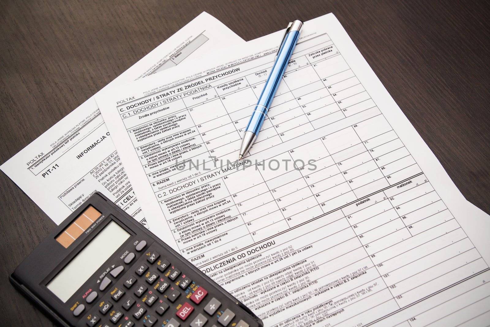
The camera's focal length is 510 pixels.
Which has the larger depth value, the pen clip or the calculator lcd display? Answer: the pen clip
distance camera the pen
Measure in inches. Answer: roughly 15.8 inches
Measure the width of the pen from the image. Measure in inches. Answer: roughly 0.4 inches
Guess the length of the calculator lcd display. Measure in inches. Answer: roughly 2.5 inches
